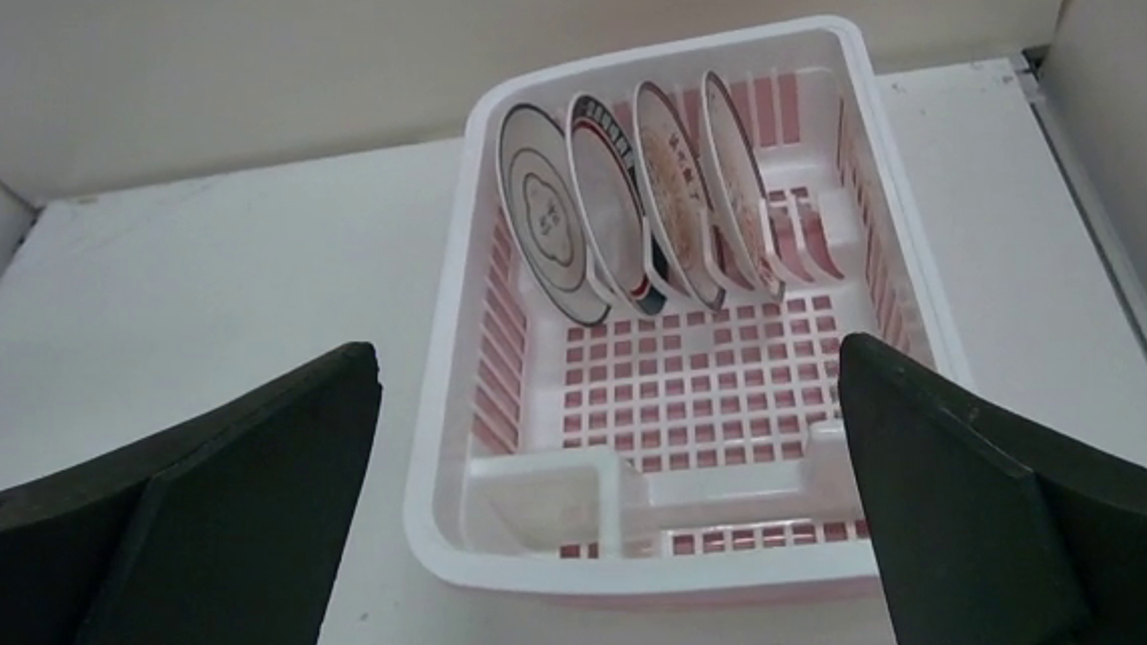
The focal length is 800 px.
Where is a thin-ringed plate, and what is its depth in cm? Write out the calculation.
Position in the image: (732, 145)
Edges: (703, 81), (770, 295)
Size in pixels = sqrt((770 - 703)^2 + (295 - 81)^2) = 224 px
True size: about 17.2 cm
Distance from the camera = focal length * true size / size in pixels = 800 * 17.2 / 224 = 61.4 cm
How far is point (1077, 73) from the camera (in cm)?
72.6
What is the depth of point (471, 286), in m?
0.536
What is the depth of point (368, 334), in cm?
70.9
